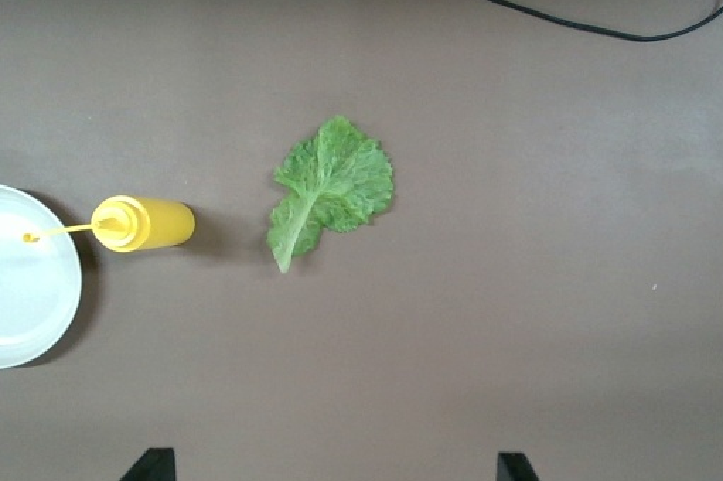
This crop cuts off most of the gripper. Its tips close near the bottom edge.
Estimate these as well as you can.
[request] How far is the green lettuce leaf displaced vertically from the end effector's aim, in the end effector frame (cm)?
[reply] 10.7 cm up
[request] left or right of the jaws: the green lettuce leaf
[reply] left
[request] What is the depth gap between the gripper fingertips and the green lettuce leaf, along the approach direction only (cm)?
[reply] 43.6 cm
